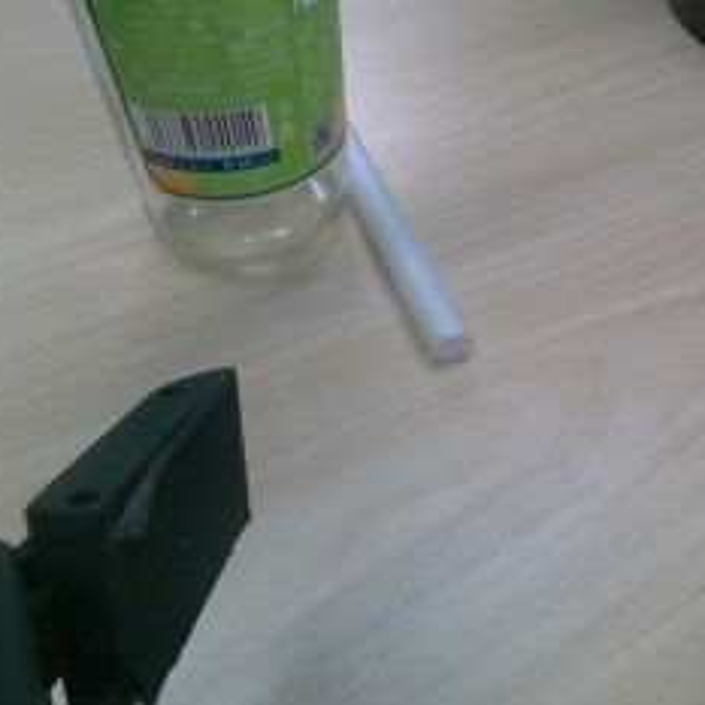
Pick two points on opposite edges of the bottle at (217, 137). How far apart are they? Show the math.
Real size ≈ 5.7 cm
Endpoints: (119, 137), (343, 137)
Apparent size = 343 − 119 = 224 px
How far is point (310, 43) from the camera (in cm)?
15.3
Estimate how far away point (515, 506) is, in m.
0.158
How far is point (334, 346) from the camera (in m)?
0.184
